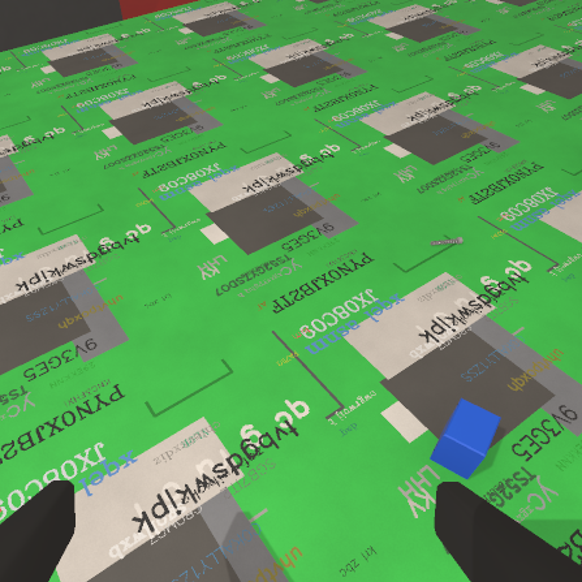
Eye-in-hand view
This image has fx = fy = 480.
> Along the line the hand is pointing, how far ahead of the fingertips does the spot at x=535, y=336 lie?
144 millimeters
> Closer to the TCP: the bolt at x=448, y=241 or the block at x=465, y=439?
the block
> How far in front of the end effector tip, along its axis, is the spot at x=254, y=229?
234 millimeters
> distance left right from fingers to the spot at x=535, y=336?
right: 174 millimeters
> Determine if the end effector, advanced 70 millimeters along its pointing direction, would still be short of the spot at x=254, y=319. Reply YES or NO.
YES
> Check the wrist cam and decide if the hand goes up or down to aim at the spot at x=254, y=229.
up
